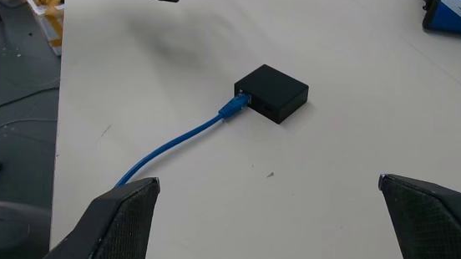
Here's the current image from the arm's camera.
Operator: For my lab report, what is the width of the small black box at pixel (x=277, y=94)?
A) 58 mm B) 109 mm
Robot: A
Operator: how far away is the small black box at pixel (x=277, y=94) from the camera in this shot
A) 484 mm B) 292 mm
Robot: B
